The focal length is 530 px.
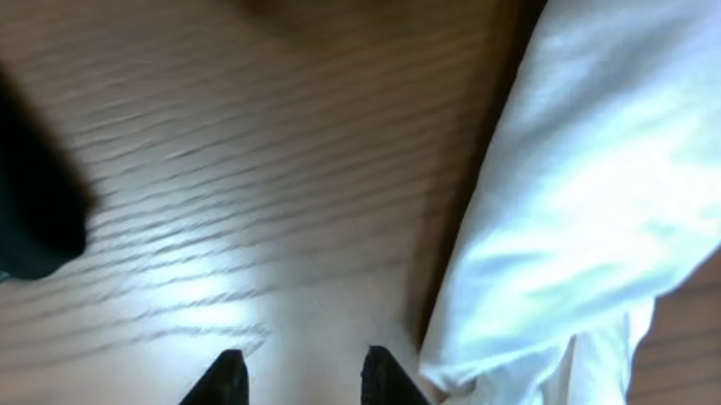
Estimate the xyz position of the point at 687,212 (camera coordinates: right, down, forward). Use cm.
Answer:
(9.5, 0.3, 16.6)

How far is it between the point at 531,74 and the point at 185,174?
0.361 feet

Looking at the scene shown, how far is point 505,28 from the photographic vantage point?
0.572 feet

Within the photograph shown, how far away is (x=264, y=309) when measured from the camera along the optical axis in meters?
0.194

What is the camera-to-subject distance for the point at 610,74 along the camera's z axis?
0.491ft

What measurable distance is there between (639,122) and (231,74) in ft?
0.382

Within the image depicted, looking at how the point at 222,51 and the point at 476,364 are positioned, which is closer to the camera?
the point at 222,51

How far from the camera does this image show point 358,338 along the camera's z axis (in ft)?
0.679

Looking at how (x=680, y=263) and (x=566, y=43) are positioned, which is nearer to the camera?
(x=566, y=43)

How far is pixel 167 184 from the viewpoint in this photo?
170mm

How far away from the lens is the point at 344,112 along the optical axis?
17.3 centimetres

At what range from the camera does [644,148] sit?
0.505 ft

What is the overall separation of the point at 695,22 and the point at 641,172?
0.041 metres

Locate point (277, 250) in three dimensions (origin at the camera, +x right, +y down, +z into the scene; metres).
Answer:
(-0.030, 0.017, 0.186)

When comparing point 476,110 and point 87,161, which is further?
point 476,110

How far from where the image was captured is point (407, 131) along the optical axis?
0.180m

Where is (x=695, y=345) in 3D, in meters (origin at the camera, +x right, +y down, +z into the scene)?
(0.143, 0.061, 0.244)

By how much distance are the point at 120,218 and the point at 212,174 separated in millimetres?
35

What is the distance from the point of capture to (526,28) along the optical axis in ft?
0.577

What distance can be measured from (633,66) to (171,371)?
181 millimetres

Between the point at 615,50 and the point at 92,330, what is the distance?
0.189 m
